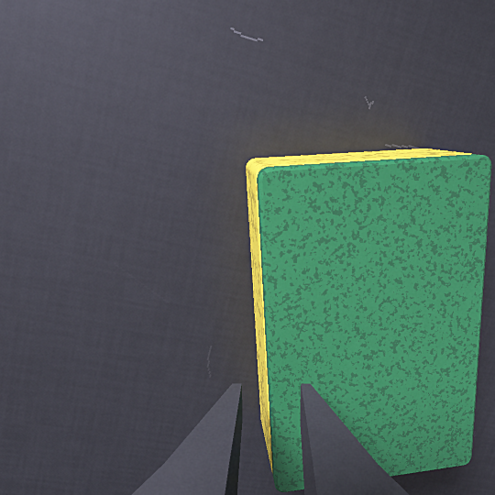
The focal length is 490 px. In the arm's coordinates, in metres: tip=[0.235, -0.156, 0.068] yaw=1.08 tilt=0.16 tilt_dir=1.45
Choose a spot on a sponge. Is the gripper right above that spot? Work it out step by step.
Sponge: pixel (370, 301)
Where the gripper would land: (254, 334)
Gap right in the picture ≈ 0.032 m
Gap up in the picture ≈ 0.027 m
Picture right, in the arm's axes = (cos(yaw), sin(yaw)) = (cos(1.08), sin(1.08)) = (0.471, 0.882)
Picture up, in the arm's axes = (-sin(yaw), cos(yaw)) = (-0.882, 0.471)
Move = gap right * picture right + gap up * picture up = 0.032 * (0.471, 0.882) + 0.027 * (-0.882, 0.471) = (-0.009, 0.041) m
Target = tip + move = (0.235, -0.156) + (-0.009, 0.041) = (0.226, -0.115) m
Distance to move = sqrt((-0.009)^2 + 0.041^2) = 0.042 m
Lined up (within 0.02 m)? 0.042 >= 0.02, so no
